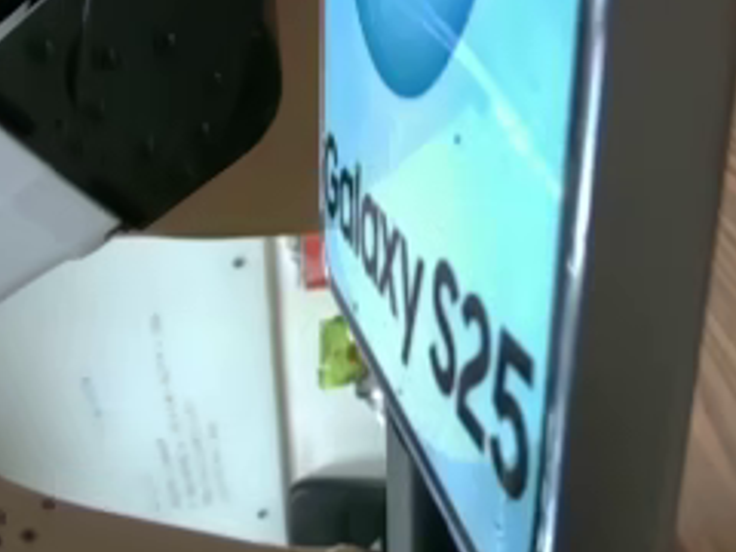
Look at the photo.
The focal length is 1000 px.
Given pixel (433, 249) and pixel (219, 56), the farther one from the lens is pixel (219, 56).
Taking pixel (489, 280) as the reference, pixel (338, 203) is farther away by 45 millimetres.
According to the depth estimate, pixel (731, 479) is 415 millimetres from the camera.
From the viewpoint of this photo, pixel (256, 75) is 233 millimetres away.
